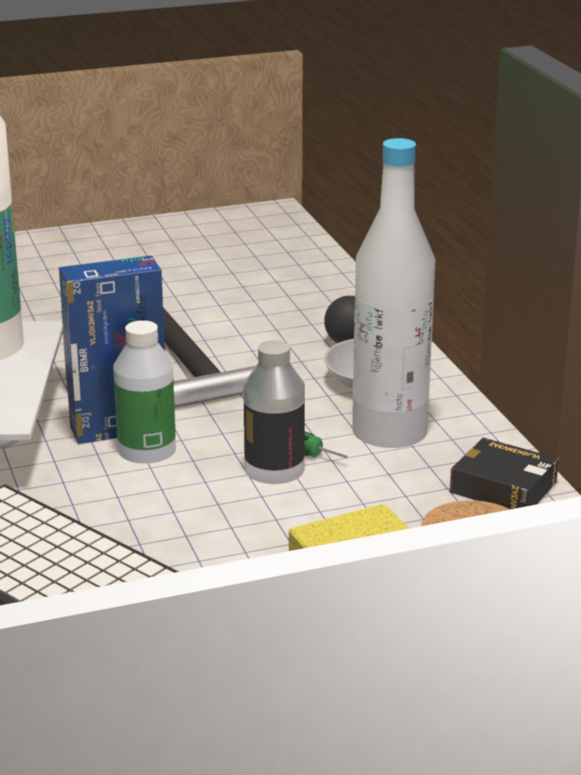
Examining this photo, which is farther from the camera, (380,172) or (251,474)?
(380,172)

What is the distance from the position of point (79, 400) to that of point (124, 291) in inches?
4.73

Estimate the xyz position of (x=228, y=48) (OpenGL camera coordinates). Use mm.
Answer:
(-215, 1168, -5519)

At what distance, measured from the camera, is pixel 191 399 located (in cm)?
164.9

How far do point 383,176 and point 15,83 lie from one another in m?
0.697

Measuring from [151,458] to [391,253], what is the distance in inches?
12.03

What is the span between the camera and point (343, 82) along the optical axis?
16.935ft

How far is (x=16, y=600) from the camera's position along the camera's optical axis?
132.5cm

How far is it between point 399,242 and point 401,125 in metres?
3.355

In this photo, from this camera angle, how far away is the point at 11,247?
1582 millimetres

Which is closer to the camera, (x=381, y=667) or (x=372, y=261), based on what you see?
(x=381, y=667)

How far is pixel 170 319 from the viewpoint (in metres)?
1.789

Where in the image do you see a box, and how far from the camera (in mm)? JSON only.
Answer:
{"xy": [504, 474], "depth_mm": 1481}

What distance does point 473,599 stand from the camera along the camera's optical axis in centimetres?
90.0

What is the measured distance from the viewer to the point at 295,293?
191.3 centimetres

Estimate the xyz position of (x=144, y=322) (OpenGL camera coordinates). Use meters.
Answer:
(-0.140, 0.063, -1.529)

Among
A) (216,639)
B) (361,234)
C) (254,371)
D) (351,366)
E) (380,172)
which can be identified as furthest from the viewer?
(380,172)

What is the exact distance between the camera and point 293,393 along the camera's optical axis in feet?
4.868
